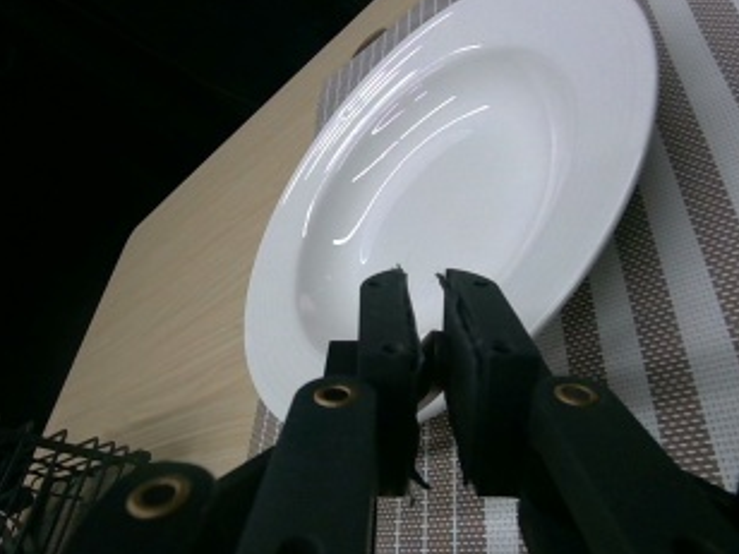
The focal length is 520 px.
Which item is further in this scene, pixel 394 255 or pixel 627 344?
pixel 394 255

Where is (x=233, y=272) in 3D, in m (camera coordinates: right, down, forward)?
(-0.108, -0.004, 0.418)

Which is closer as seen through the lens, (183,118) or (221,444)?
(221,444)

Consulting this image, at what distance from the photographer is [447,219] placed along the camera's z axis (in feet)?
0.780

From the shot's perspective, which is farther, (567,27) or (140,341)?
(140,341)

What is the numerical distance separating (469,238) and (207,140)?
160.9 centimetres

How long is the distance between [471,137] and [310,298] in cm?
11.0

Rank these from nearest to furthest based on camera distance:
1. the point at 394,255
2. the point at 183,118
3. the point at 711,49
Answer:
the point at 711,49 < the point at 394,255 < the point at 183,118

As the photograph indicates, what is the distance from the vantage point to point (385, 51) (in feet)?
1.264

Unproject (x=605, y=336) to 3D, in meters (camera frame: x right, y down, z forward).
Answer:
(0.074, 0.019, 0.161)

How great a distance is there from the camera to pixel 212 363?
0.372m

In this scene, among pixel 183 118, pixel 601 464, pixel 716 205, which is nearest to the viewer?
pixel 601 464

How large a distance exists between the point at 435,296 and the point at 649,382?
0.306 feet

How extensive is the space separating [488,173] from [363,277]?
0.080m

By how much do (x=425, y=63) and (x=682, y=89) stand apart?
0.129m

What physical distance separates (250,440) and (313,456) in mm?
247

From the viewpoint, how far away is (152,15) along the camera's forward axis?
1.561 m

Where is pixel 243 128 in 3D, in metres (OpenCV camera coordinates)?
(-0.142, -0.168, 0.592)

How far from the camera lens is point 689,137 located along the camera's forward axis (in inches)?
6.69

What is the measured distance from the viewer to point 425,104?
0.897ft

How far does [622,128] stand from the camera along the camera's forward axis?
5.85 inches

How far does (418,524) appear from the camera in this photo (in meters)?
0.180

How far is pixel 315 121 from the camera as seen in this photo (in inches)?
17.11
